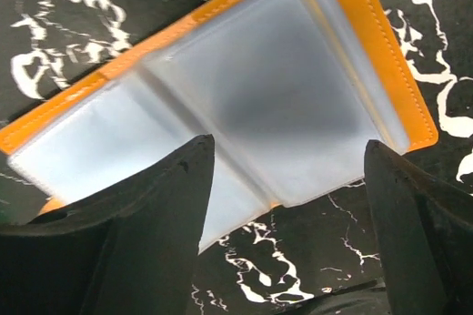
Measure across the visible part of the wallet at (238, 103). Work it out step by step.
Real span ≈ 15.2 cm
Endpoints: (49, 194), (391, 31)
Apparent span = √((391 − 49)² + (194 − 31)²) = 379 px
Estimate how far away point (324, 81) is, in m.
0.148
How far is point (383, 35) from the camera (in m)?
0.145
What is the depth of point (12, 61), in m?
0.145
